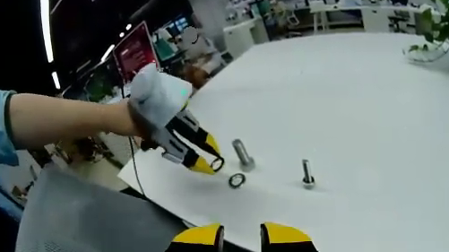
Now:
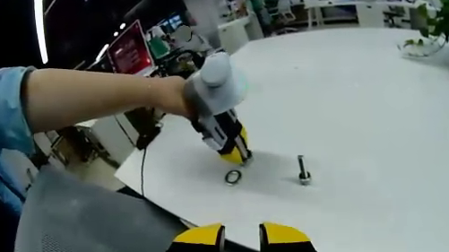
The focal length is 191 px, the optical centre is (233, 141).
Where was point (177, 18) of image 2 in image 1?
[183, 20]
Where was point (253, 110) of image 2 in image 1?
[258, 114]
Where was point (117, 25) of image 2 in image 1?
[124, 26]
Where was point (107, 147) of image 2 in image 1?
[111, 147]
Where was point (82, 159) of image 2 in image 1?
[86, 158]
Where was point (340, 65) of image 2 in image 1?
[344, 70]
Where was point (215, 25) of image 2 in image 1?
[221, 28]
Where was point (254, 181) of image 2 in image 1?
[258, 185]
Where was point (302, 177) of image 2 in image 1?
[306, 181]
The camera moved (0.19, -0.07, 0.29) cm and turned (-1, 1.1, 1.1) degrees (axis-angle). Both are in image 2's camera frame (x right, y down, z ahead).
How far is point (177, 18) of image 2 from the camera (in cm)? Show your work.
In image 1: (183, 20)
Lens distortion: too large to triangulate
Estimated depth ≈ 448.0 cm
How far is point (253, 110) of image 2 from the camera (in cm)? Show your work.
In image 1: (258, 114)
Lens distortion: small
Without the rotation = (258, 114) rotated by (1, -1.1, -1.1) degrees = (254, 110)
Parallax in x = 254 - 253 = 1 px, too small to triangulate
Estimated depth ≈ 51.8 cm
